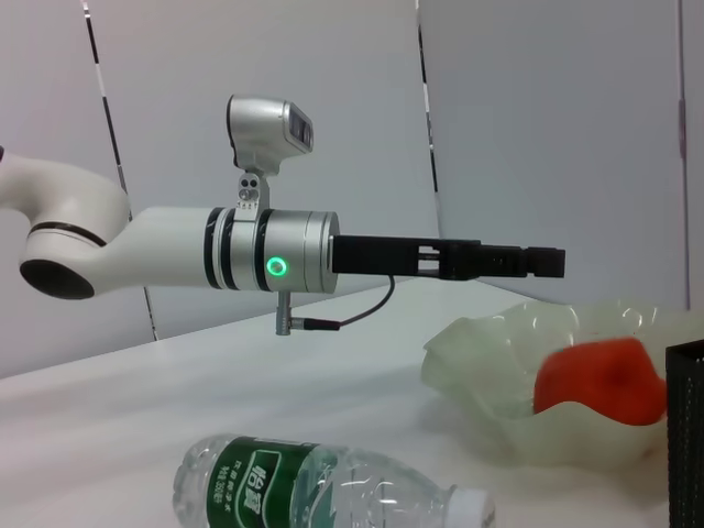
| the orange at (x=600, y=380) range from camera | 42.5 centimeters |
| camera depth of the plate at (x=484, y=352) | 54.6 centimeters |
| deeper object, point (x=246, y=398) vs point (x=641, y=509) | Point (x=246, y=398) |
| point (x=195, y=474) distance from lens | 37.8 centimeters |
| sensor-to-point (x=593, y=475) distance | 41.5 centimeters |
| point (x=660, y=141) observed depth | 57.6 centimeters |
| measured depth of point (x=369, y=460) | 36.1 centimeters |
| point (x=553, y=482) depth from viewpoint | 41.4 centimeters |
